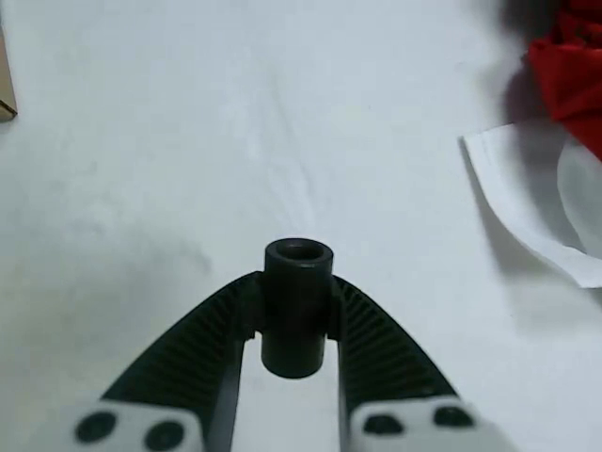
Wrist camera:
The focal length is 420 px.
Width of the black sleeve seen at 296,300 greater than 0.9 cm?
Yes

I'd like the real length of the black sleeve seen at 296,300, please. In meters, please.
0.046

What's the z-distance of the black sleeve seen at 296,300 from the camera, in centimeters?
12.8

